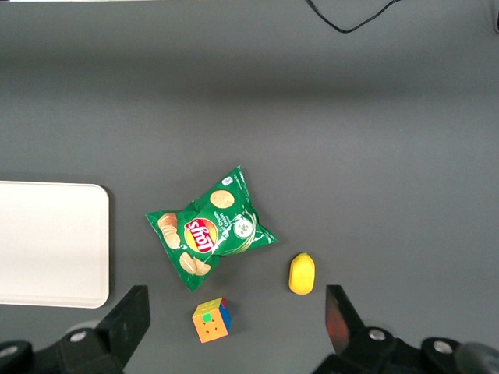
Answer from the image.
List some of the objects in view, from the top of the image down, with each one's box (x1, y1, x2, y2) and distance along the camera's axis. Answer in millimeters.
green chip bag: [146, 167, 278, 291], 553 mm
yellow plastic object: [289, 252, 315, 295], 569 mm
colorful puzzle cube: [193, 298, 231, 343], 568 mm

